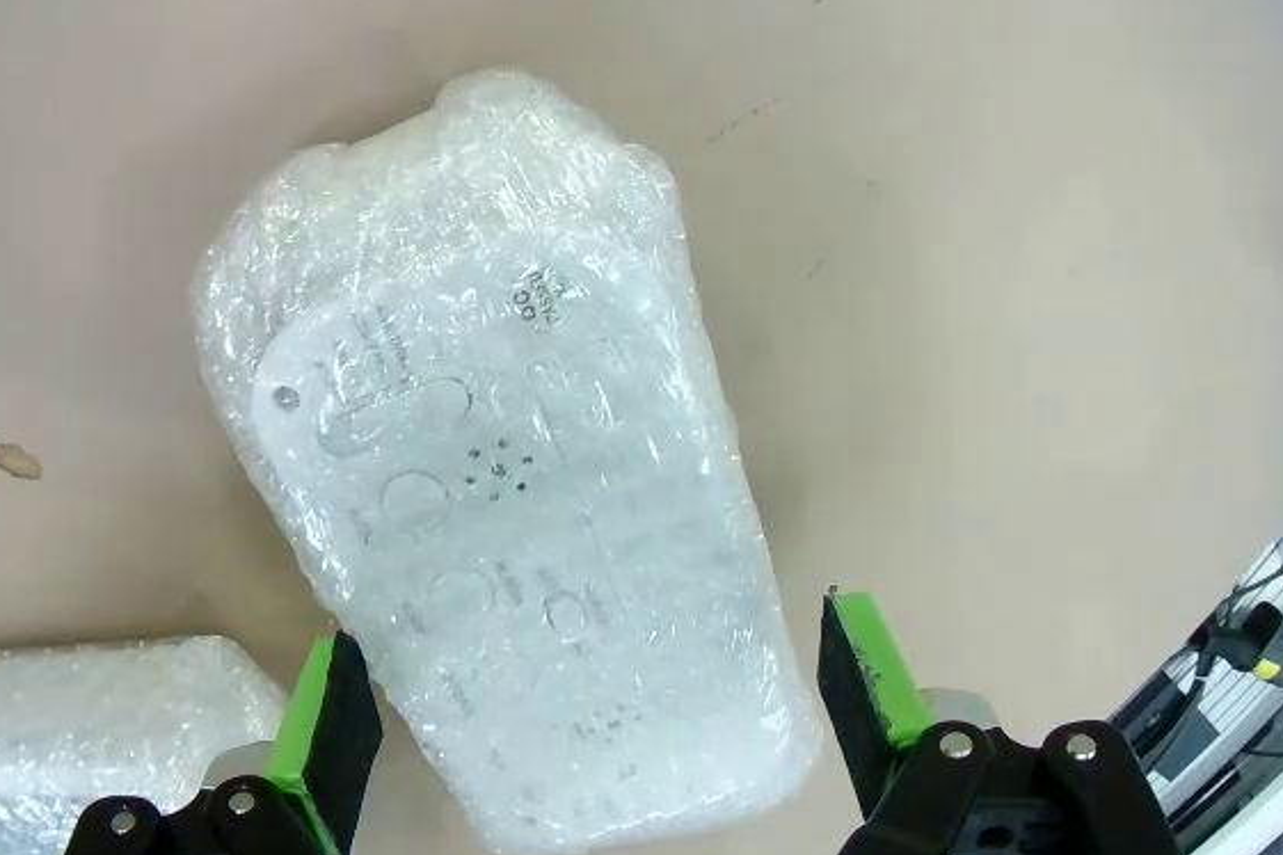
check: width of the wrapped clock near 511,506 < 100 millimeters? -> Yes
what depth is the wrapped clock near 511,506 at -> 0.135 meters
